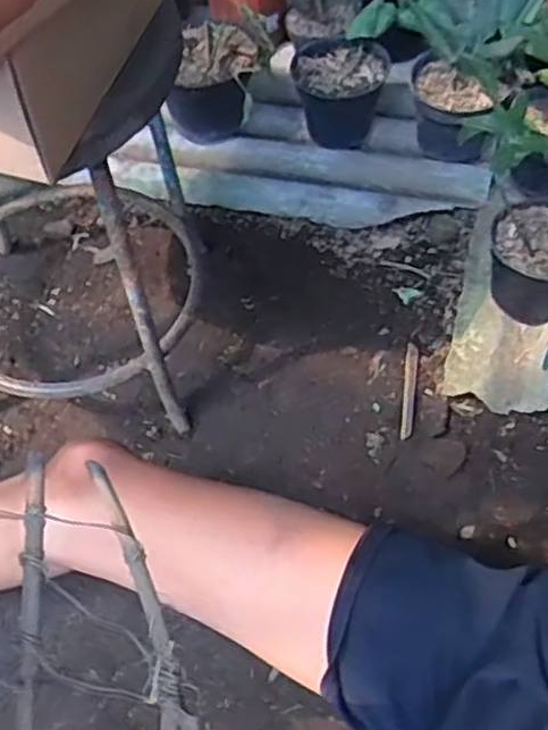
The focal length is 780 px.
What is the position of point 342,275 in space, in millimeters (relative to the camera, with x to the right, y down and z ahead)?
(85, -113, 993)

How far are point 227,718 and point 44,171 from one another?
50.0 centimetres

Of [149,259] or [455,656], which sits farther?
[149,259]

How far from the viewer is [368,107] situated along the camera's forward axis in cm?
113.4

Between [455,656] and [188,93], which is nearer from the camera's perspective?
[455,656]

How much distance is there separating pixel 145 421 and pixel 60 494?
26.6cm

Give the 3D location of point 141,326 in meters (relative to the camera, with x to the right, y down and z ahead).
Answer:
(-0.128, -0.037, 0.742)

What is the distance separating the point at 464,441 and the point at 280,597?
1.173 feet

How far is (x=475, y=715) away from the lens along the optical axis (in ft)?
1.60

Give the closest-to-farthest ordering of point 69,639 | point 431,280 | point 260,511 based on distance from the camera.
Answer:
point 260,511
point 69,639
point 431,280

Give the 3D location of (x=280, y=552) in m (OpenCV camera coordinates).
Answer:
(0.005, 0.144, 0.591)

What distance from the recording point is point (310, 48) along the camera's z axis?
1.05 meters

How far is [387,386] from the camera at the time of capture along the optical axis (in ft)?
2.95

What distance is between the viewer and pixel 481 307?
914 millimetres

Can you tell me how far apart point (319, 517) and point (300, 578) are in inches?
2.11

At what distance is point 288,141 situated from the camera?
3.603ft

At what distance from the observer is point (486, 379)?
0.85 m

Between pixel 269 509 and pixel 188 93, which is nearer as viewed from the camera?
pixel 269 509

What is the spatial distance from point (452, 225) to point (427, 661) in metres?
0.62

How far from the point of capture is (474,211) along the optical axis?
3.381 ft

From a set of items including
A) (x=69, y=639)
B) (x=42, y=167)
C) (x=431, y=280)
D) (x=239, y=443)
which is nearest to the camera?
(x=42, y=167)

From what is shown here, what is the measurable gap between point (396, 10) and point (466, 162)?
21.2cm

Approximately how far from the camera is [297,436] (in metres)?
0.87
